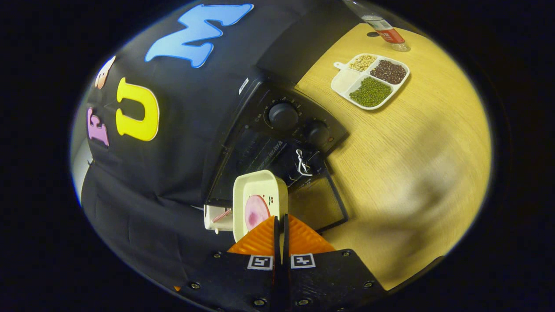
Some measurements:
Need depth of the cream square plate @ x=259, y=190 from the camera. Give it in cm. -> roughly 18.3 cm
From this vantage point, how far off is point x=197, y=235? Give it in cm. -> roughly 86.8 cm
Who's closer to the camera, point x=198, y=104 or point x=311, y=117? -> point x=311, y=117
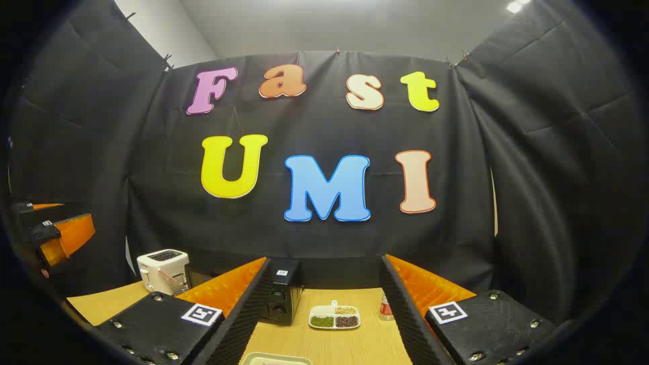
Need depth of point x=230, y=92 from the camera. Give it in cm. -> roughly 94.1 cm
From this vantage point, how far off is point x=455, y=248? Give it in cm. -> roughly 77.4 cm
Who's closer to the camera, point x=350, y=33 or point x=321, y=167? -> point x=321, y=167
